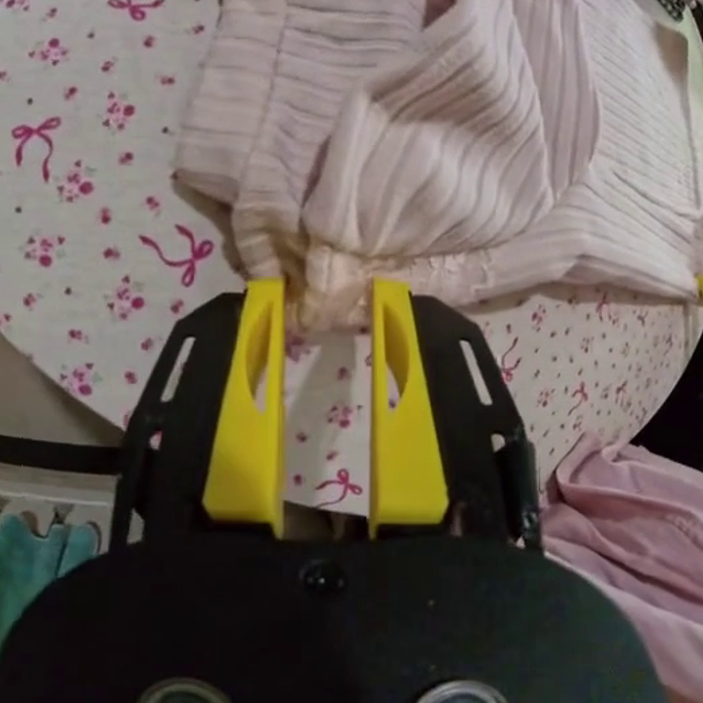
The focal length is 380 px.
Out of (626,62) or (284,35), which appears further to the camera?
(626,62)

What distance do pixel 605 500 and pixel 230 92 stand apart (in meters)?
0.416

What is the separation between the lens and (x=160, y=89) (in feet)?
0.450

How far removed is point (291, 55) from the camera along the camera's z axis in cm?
13.9

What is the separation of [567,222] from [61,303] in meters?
0.297

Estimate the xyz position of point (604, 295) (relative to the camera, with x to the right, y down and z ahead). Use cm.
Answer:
(23.9, -4.3, 31.1)

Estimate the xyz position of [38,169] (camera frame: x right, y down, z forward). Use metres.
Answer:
(-0.145, -0.078, 0.123)

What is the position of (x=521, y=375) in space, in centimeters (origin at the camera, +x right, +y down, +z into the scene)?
(13.0, 2.1, 27.6)

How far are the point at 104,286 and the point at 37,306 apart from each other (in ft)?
0.118

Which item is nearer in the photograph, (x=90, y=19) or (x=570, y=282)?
(x=90, y=19)

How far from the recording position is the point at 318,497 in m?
0.223

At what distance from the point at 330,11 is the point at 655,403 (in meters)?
0.564

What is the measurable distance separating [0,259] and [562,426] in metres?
0.417

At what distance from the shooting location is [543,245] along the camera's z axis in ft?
0.705

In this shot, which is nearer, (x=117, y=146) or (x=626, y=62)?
(x=117, y=146)

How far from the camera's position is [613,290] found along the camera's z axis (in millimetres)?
317

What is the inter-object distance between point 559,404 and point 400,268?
222mm

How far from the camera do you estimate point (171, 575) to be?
0.050 metres

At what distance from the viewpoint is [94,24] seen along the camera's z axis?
11.2 centimetres

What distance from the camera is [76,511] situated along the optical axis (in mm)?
556

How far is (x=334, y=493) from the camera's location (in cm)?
22.6
